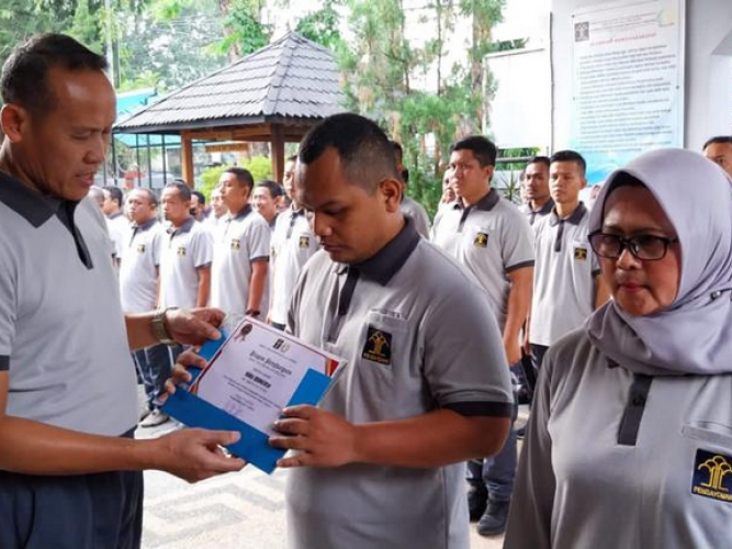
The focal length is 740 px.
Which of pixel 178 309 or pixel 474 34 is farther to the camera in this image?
pixel 474 34

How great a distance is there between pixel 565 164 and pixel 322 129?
338 cm

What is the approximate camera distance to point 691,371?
4.21 feet

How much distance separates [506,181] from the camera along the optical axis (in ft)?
30.6

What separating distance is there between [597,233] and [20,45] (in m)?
1.35

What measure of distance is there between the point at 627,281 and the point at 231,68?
11135mm

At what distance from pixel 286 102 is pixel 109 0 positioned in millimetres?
8167

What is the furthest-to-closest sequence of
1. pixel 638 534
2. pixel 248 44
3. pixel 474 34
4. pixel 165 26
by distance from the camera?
1. pixel 165 26
2. pixel 248 44
3. pixel 474 34
4. pixel 638 534

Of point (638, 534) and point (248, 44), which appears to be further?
point (248, 44)

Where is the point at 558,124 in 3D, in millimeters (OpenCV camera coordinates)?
(1682, -1312, 6466)

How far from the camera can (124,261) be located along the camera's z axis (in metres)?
6.28

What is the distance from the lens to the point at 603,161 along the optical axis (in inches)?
240

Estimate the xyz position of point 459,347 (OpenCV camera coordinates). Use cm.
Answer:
(20, 16, 158)

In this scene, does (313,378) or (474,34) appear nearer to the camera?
(313,378)

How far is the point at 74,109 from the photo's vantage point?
5.29ft

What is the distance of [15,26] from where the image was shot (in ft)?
62.8

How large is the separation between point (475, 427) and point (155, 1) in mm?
20573

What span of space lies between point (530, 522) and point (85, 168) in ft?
4.11

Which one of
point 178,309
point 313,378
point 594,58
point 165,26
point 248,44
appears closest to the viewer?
point 313,378

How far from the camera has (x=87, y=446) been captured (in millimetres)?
1532

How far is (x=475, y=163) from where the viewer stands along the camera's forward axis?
171 inches

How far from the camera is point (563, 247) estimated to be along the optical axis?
462cm

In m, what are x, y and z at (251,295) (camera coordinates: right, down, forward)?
(-0.89, 0.17, 5.72)
